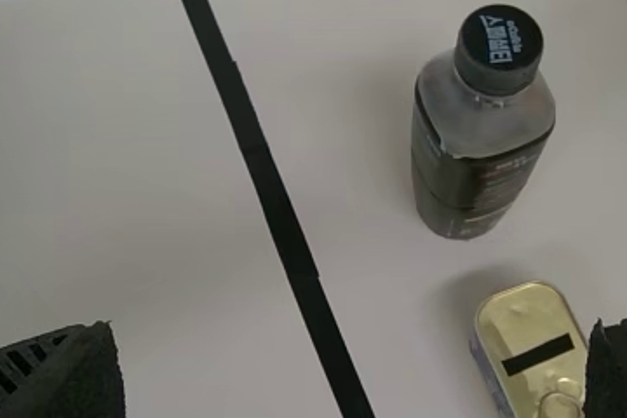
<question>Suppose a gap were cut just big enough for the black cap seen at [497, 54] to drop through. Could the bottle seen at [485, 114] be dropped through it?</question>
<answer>no</answer>
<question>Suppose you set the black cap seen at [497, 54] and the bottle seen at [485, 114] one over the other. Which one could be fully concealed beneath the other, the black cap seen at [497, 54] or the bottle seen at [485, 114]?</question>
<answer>the black cap</answer>
